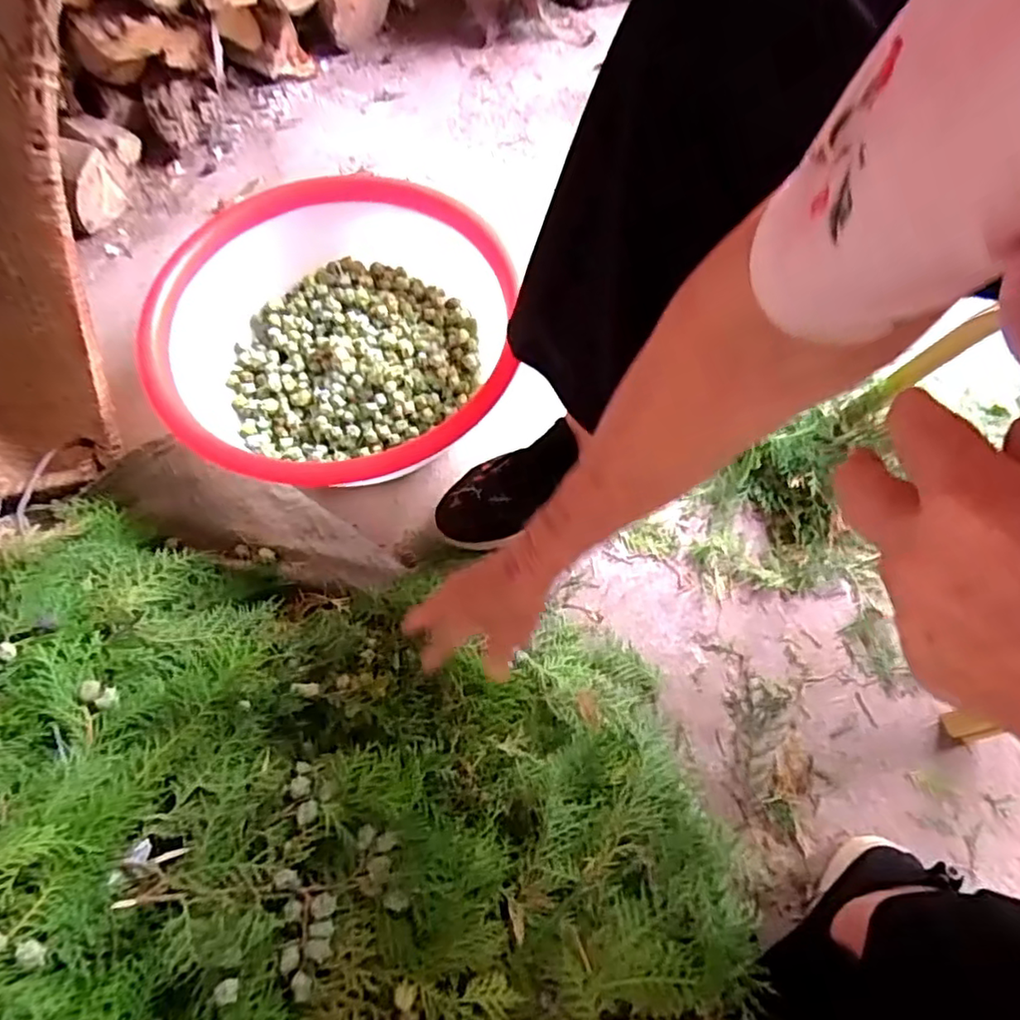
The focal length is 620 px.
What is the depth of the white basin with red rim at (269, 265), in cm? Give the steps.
Edge pixels: (137, 363), (519, 365)
Real size: about 39.0 cm
Size in pixels = sqrt((519 - 137)^2 + (365 - 363)^2) = 382 px
Distance = focal length * real size / size in pixels = 620 * 39.0 / 382 = 63.3 cm
